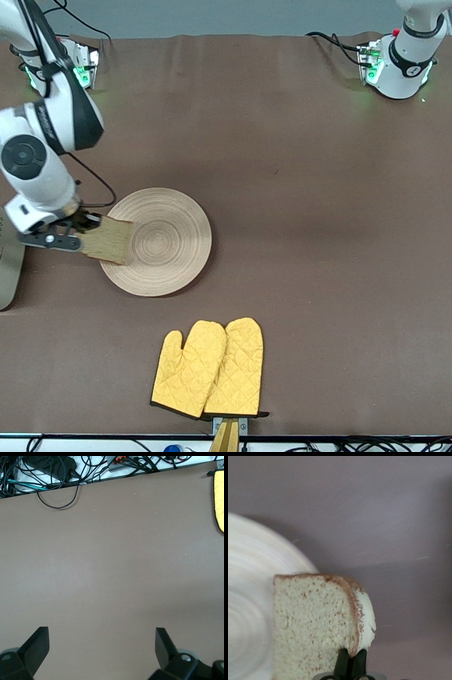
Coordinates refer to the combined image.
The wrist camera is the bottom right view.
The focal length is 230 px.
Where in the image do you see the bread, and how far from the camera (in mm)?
(316, 622), 177 mm

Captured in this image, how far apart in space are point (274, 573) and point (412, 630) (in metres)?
0.202

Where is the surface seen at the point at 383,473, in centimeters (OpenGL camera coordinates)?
(5.7, 12.3, -30.0)

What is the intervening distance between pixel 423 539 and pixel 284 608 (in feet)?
0.677

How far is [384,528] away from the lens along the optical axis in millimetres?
305

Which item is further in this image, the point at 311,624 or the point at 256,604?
the point at 256,604

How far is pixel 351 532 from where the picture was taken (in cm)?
30.6

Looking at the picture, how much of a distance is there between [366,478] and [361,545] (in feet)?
0.282

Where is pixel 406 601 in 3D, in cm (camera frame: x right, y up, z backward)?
(9.4, -4.7, -31.4)

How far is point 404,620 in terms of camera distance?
31.7 centimetres

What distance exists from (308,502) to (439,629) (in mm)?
254

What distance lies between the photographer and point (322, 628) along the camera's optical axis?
0.566 ft

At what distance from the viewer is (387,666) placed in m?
0.323

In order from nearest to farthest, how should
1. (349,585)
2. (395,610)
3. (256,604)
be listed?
1. (349,585)
2. (256,604)
3. (395,610)

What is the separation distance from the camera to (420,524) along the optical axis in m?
0.305

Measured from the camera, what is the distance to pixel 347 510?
0.995ft

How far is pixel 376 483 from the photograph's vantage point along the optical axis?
30.1 cm

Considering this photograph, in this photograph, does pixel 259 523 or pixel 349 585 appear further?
pixel 259 523
